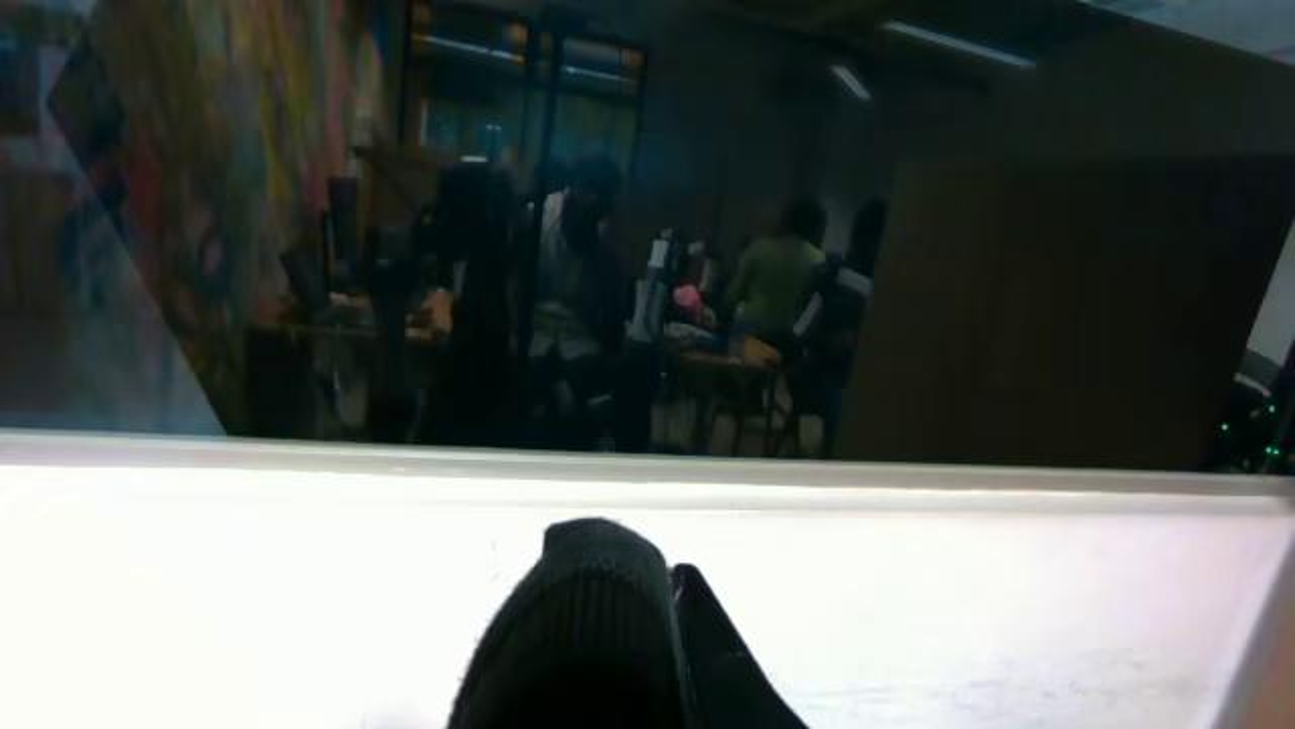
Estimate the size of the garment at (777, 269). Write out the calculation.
True span ≈ 7.9 cm
Edge pixels: (752, 326), (792, 237)
Span in pixels = √((792 - 752)² + (326 - 237)²) = 98 px
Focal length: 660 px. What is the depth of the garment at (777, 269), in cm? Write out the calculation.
Distance = focal length × true span / span in pixels = 660 × 7.9 / 98 = 53.2 cm
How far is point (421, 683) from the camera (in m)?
0.518
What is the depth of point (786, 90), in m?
0.500
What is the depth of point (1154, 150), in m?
0.610
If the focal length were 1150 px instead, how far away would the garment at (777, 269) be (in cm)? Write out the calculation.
Distance = focal length × true span / span in pixels = 1150 × 7.9 / 98 = 92.7 cm
